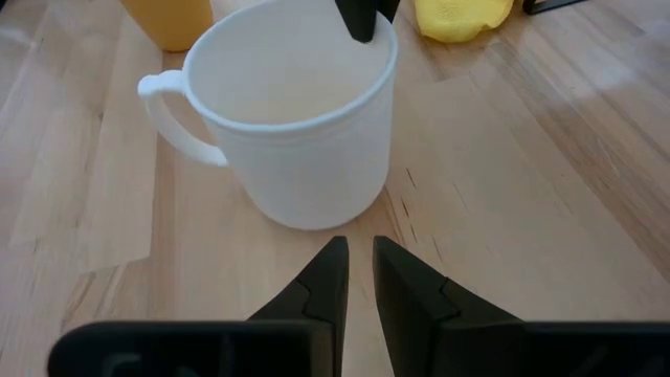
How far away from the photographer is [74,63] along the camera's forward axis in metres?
0.310

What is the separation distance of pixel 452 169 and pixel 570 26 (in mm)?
175

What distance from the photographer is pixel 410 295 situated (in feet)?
0.235

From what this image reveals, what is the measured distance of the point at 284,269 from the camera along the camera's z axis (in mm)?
180

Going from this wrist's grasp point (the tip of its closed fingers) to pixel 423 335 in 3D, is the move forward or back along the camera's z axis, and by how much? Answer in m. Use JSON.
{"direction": "back", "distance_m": 0.043}

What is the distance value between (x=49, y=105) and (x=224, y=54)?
233 millimetres

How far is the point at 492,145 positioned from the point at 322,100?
4.38 inches

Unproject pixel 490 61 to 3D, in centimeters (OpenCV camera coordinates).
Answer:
(11.8, -9.6, 25.2)

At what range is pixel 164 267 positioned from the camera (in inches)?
7.37

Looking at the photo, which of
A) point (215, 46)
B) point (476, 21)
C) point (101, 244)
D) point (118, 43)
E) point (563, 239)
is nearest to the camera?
point (215, 46)

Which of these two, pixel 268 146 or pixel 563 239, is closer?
pixel 268 146

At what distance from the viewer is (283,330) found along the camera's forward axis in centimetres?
3.5

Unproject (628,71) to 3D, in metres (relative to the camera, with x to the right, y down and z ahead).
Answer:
(0.204, -0.082, 0.232)

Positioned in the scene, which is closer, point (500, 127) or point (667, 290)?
point (667, 290)

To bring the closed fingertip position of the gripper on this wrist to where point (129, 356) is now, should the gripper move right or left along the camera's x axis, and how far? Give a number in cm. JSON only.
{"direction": "left", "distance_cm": 3.2}

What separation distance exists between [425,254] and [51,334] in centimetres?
19.6

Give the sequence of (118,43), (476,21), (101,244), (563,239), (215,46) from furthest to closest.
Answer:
1. (118,43)
2. (476,21)
3. (101,244)
4. (563,239)
5. (215,46)

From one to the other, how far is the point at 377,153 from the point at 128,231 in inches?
6.19

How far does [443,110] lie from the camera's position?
23.0 cm

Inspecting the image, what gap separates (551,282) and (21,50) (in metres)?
0.483

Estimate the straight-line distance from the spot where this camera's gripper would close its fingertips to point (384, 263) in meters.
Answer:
0.019

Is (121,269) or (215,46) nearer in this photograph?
(215,46)

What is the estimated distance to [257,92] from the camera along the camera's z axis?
0.162 m

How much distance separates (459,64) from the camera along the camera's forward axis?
0.253m

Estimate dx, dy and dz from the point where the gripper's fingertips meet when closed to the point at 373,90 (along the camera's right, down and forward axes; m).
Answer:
(0.004, -0.053, 0.010)

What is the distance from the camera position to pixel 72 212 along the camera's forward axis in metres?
0.215

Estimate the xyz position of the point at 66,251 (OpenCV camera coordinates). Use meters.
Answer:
(-0.157, 0.036, 0.199)
